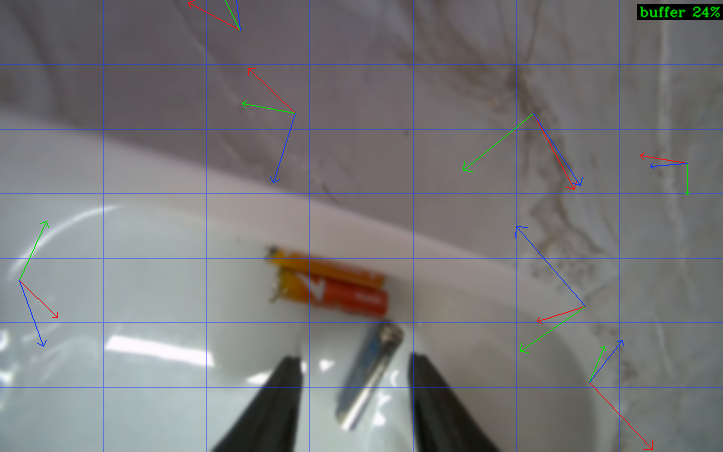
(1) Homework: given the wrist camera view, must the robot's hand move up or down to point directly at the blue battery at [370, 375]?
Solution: down
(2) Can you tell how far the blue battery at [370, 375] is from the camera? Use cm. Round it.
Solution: 11
